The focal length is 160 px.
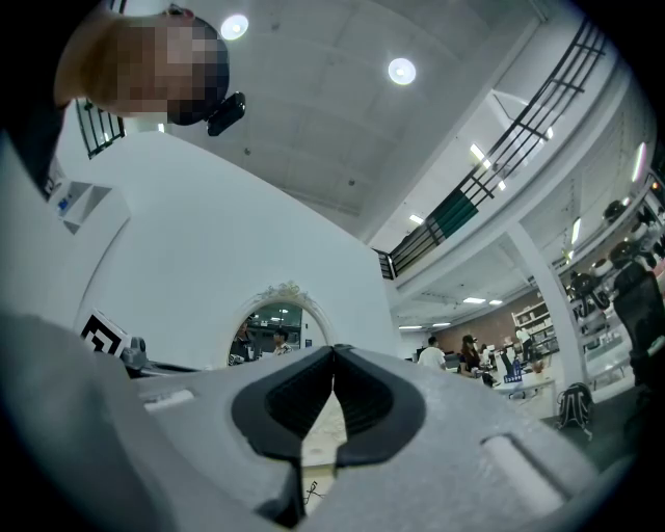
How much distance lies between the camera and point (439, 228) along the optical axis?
264.3 centimetres

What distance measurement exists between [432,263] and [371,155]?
313.2cm

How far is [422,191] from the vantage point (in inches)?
151.39

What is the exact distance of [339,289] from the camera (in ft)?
2.981

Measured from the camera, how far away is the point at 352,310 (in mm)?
869

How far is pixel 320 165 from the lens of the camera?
12.613 ft

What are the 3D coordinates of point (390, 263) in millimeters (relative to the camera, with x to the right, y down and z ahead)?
(1387, -41, 3751)

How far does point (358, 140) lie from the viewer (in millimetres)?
3299

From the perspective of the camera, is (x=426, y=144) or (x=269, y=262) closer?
(x=269, y=262)

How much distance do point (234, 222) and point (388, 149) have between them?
13.834 feet

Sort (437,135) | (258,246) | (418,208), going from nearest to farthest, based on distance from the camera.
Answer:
(258,246), (437,135), (418,208)

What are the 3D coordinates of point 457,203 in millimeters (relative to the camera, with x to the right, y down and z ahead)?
(2219, -1114, 2281)

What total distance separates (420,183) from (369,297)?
4191 millimetres

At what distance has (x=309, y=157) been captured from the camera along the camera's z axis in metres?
3.655

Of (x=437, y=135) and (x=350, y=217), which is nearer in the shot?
(x=437, y=135)

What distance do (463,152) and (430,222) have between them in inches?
94.70

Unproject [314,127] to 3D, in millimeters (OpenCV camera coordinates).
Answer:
(-473, -3312, 3039)

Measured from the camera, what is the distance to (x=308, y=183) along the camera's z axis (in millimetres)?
4249

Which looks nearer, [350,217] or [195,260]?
[195,260]

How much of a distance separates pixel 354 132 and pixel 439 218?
2835 mm

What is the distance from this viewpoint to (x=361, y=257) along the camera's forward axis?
1.163m

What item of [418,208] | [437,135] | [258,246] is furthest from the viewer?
[418,208]

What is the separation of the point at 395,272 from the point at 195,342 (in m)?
3.674
